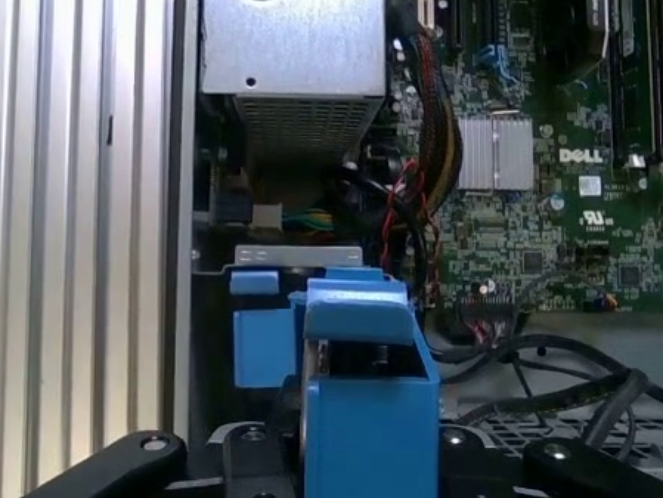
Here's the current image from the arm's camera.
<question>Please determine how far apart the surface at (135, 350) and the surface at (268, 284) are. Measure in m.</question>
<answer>approx. 0.195 m</answer>
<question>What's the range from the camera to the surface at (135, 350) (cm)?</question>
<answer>approx. 35.8 cm</answer>
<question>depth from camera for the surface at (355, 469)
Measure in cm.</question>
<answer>approx. 10.4 cm</answer>
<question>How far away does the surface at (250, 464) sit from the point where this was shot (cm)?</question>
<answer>approx. 10.4 cm</answer>
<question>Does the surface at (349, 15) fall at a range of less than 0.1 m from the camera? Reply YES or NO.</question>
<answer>NO</answer>
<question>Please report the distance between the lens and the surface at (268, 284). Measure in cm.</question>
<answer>approx. 19.8 cm</answer>
